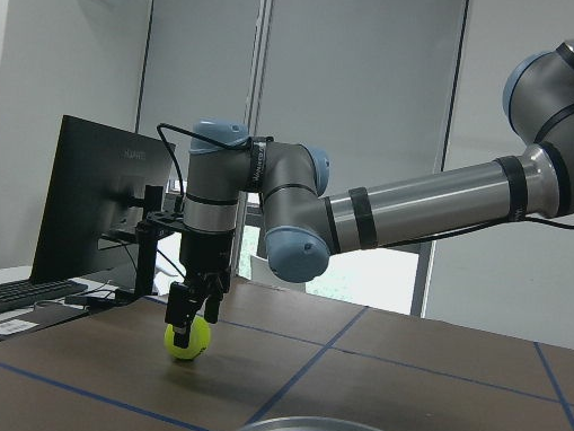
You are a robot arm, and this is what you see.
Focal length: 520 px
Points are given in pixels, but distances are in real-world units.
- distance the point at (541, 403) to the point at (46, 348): 75 cm
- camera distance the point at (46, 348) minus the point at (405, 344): -27 cm
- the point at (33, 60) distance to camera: 223 cm
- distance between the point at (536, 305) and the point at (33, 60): 238 cm
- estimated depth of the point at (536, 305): 223 cm
